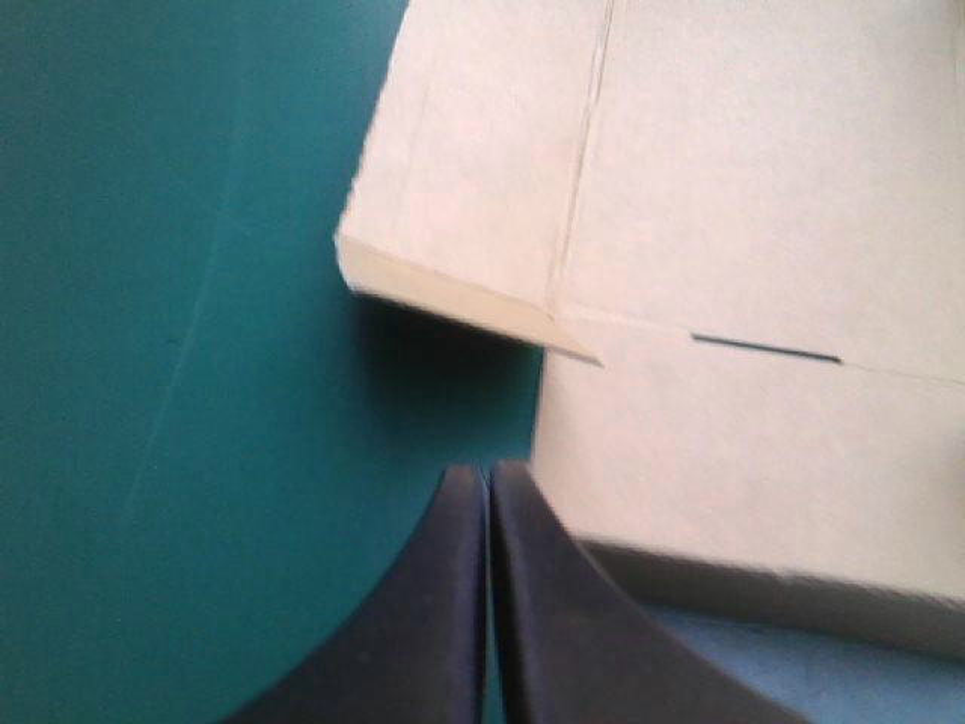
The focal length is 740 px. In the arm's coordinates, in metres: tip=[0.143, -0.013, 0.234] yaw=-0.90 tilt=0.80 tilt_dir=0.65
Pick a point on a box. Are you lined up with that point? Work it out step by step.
Box: pixel (722, 225)
Going straight down, the gripper lands at: (479, 608)
Gap right in the picture: about 0.114 m
Gap up in the picture: about 0.157 m
Picture right, in the arm's axes = (cos(yaw), sin(yaw)) = (cos(-0.90), sin(-0.90)) = (0.622, -0.783)
Picture up, in the arm's axes = (-sin(yaw), cos(yaw)) = (0.783, 0.622)
Move = gap right * picture right + gap up * picture up = 0.114 * (0.622, -0.783) + 0.157 * (0.783, 0.622) = (0.194, 0.008) m
Target = tip + move = (0.143, -0.013) + (0.194, 0.008) = (0.337, -0.005) m
Distance to move = sqrt(0.194^2 + 0.008^2) = 0.194 m
Lined up (within 0.02 m)? 0.194 >= 0.02, so no
